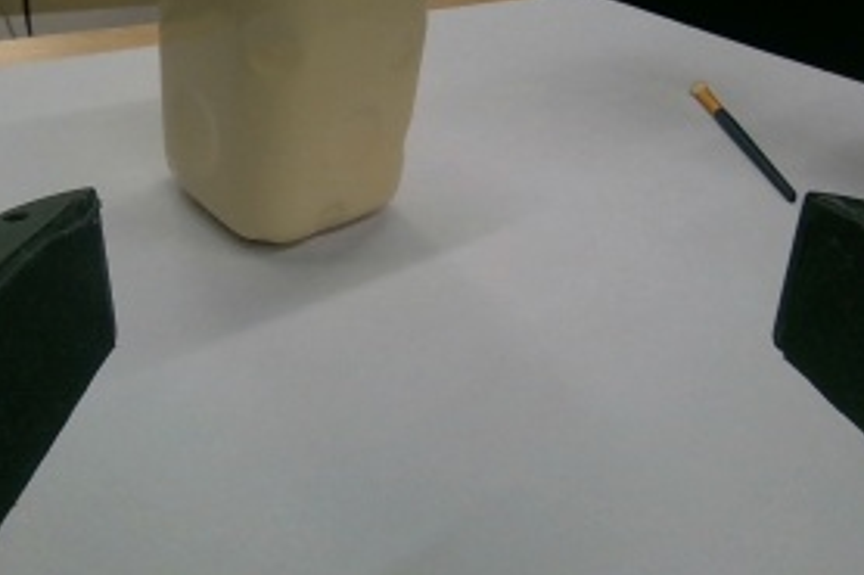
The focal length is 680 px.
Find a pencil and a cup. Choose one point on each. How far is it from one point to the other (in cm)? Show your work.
Pencil: pixel (744, 144), depth ≈ 40.9 cm
Cup: pixel (290, 73), depth ≈ 22.5 cm
Offset across the image ≈ 25.4 cm
Depth offset = 40.9 − 22.5 = 18.4 cm
Distance = √(offset across the image² + depth offset²) = √(25.4² + 18.4²) = 31.4 cm
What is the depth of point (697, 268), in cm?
29.4
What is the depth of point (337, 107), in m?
0.242
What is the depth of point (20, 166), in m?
0.303
